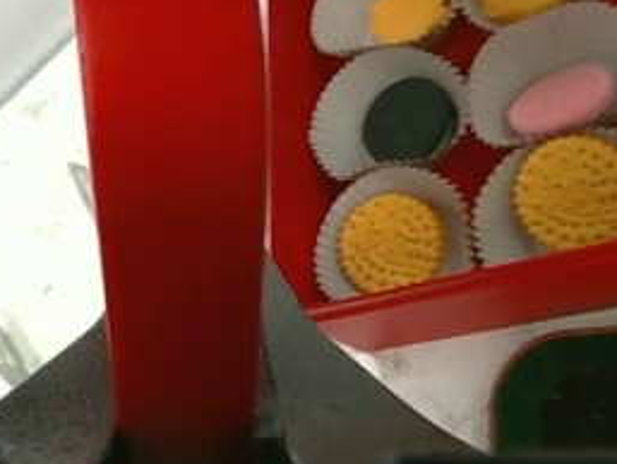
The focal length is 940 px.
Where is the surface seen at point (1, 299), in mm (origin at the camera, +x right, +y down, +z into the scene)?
(-200, 44, 601)

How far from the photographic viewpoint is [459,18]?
456 mm

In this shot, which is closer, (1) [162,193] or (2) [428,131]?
(1) [162,193]

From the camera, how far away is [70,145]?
24.24 inches

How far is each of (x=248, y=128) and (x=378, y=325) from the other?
340mm

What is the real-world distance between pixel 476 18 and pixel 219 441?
38.1cm

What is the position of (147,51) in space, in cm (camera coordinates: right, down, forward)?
(-1.1, -1.2, 6.1)

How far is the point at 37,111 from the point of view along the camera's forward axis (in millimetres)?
651

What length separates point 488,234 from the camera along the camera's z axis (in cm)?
39.4

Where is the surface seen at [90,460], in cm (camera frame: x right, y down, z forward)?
(-1.7, 1.7, 7.2)

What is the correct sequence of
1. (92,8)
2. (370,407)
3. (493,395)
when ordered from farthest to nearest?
(493,395)
(370,407)
(92,8)

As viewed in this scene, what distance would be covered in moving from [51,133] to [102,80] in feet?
1.952

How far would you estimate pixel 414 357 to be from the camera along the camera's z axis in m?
0.426

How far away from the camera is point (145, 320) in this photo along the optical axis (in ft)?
0.236

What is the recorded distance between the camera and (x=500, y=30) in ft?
1.398

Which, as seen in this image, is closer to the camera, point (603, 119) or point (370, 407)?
point (370, 407)

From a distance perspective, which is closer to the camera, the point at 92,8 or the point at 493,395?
the point at 92,8

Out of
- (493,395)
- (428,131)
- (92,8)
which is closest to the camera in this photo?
(92,8)

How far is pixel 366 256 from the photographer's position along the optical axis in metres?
0.431

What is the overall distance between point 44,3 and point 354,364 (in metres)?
0.614

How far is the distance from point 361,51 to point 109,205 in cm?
40.8

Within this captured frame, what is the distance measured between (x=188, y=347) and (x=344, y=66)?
0.418 metres

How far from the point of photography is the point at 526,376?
0.380 metres
